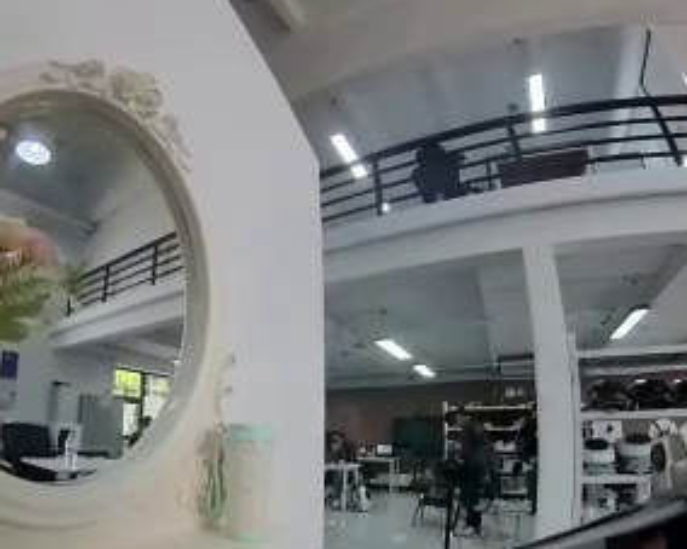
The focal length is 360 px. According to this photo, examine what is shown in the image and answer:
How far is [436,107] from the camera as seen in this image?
509.1 cm

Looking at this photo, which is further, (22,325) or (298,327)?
(298,327)

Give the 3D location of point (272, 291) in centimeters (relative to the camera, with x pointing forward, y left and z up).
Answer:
(87.2, 16.9, -3.7)

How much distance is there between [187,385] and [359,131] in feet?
17.153

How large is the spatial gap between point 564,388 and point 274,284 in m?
2.251

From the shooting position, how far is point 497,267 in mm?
3207

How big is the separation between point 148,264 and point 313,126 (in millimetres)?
4976

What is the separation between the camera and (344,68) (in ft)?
14.477

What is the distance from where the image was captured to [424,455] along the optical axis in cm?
480.6

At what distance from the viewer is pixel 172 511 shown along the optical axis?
43.3cm

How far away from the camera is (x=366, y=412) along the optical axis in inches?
214.15

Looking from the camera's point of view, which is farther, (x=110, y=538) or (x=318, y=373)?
(x=318, y=373)

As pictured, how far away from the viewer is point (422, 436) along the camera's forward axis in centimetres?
496.5

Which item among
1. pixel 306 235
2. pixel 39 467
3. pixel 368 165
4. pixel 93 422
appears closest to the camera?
pixel 39 467

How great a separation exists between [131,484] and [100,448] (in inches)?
2.70

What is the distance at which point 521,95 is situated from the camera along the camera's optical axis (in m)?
4.997

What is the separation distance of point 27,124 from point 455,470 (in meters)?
2.997

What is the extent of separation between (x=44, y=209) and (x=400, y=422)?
541.5 cm

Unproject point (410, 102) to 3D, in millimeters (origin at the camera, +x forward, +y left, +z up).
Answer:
(4980, -908, 2284)

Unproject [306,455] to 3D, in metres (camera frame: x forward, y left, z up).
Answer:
(0.874, 0.088, -0.473)

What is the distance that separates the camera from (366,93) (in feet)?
15.624

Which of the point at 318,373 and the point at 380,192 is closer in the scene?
the point at 318,373

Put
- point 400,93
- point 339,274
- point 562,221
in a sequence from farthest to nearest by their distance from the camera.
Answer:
point 400,93
point 339,274
point 562,221
